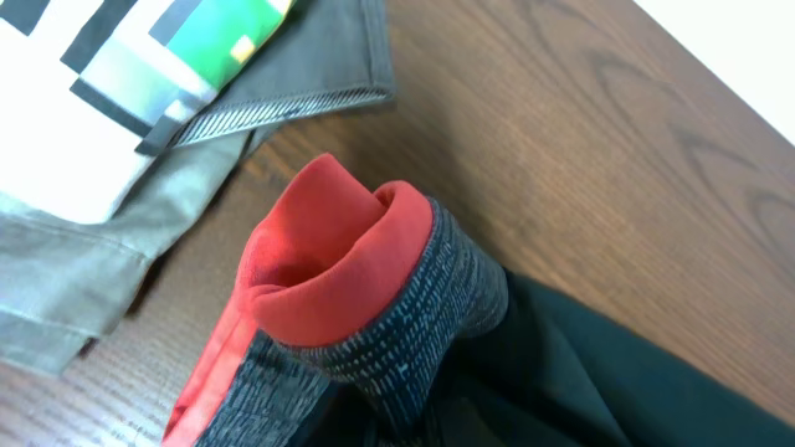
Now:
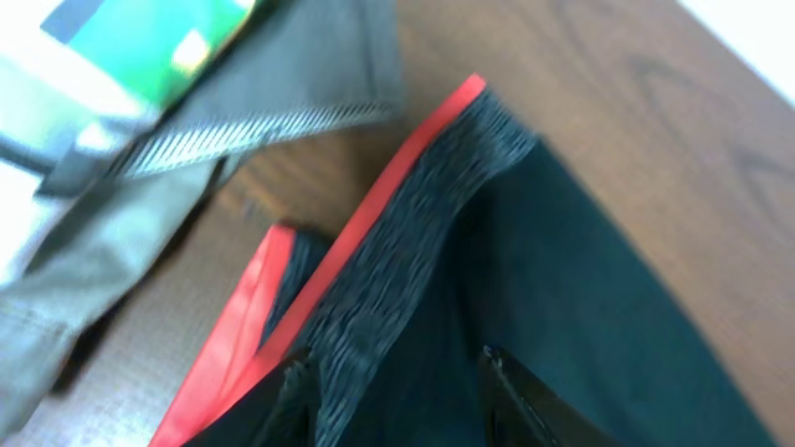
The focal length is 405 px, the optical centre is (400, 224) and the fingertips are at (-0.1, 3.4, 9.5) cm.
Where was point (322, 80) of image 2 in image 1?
[331, 70]
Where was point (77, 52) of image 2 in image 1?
[171, 51]
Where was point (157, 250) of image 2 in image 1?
[204, 203]
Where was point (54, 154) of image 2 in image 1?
[150, 121]
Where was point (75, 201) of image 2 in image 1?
[153, 160]
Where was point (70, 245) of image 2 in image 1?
[140, 196]
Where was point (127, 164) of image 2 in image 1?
[184, 135]
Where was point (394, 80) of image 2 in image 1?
[386, 70]
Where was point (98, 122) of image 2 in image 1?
[179, 100]
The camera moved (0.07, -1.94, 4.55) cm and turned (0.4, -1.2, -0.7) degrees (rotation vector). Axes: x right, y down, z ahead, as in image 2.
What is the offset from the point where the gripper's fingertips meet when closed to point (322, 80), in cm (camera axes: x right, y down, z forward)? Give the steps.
Same point in image 1: (331, 70)
Lens distortion: small
With the camera's turn undone = (331, 70) rotated by (-0.4, 1.2, 0.7) degrees = (342, 73)
Parallax in x = 342 - 322 = 20 px
Pixels from centre = 342 - 400 = -58 px
Depth = (focal length × move right - pixels from centre × move ahead) / parallax = (405 × 0.07 - (-58) × 4.55) / 20 = (28.35 - (-263.9)) / 20 = 292.25 / 20 = 14.6 cm
Right of the camera = (x - centre x) × depth / focal length = (322 - 400) × 14.6 / 405 = -2.8 cm
Down from the camera = (y - centre y) × depth / focal length = (80 - 224) × 14.6 / 405 = -5.2 cm
Offset = (right, down, depth) - fingertips = (-2.8, -5.2, 14.6) - (-0.1, 3.4, 9.5) = (-2.7, -8.6, 5.1) cm
Between the fingers? no
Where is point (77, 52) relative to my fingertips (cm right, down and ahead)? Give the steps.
Same point in image 1: (171, 51)
Lens distortion: small
With the camera's turn undone = (171, 51) rotated by (-0.4, 1.2, 0.7) degrees = (185, 54)
Parallax in x = 185 - 77 = 108 px
Pixels from centre = 185 - 400 = -215 px
Depth = (focal length × move right - pixels from centre × move ahead) / parallax = (405 × 0.07 - (-215) × 4.55) / 108 = (28.35 - (-978.25)) / 108 = 1006.6 / 108 = 9.3 cm
Right of the camera = (x - centre x) × depth / focal length = (77 - 400) × 9.3 / 405 = -7.4 cm
Down from the camera = (y - centre y) × depth / focal length = (52 - 224) × 9.3 / 405 = -3.9 cm
Offset = (right, down, depth) - fingertips = (-7.4, -3.9, 9.3) - (-0.1, 3.4, 9.5) = (-7.3, -7.3, -0.2) cm
Between the fingers? no
